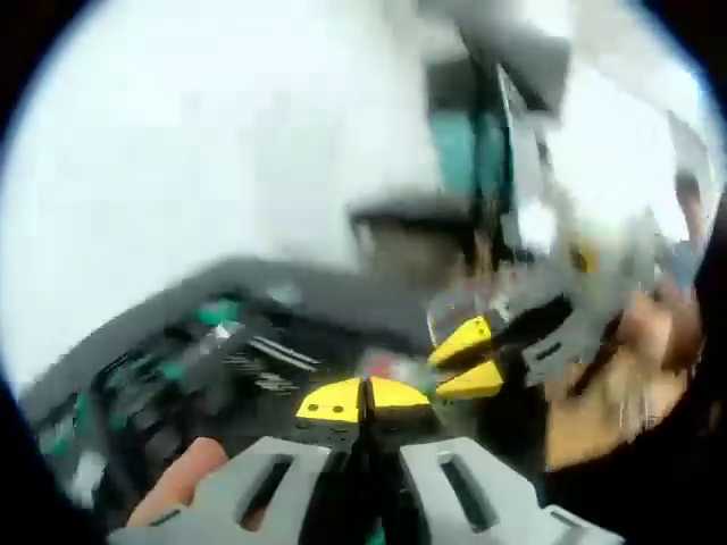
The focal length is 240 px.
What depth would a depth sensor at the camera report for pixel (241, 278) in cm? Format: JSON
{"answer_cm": 43.5}

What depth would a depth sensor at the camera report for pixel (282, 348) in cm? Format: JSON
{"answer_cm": 23.1}

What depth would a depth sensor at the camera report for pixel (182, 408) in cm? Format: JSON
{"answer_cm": 13.8}

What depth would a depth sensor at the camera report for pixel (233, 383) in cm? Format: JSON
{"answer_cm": 17.9}

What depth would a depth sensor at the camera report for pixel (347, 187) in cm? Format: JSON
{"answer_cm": 105.5}

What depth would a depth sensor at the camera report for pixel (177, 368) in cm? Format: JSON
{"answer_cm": 18.0}

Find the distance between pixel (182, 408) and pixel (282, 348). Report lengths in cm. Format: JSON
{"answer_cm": 12.5}

